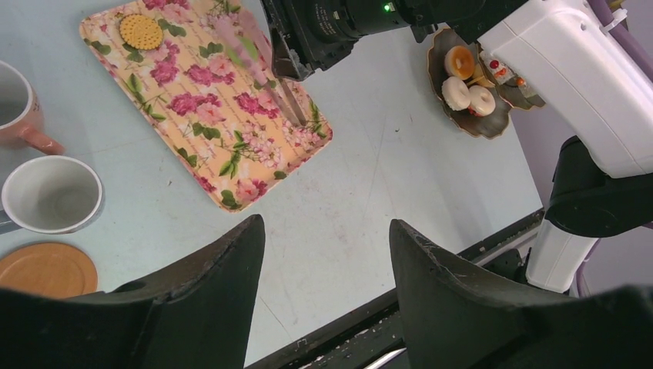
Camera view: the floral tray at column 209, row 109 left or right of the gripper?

Left.

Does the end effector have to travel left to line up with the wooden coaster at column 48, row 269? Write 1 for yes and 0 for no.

1

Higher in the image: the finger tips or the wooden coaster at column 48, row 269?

The finger tips.

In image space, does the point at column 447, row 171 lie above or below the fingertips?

Above.

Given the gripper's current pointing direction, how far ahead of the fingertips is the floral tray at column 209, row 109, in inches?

~11.2in.

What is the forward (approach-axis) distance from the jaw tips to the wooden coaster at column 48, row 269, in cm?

~6.6cm.

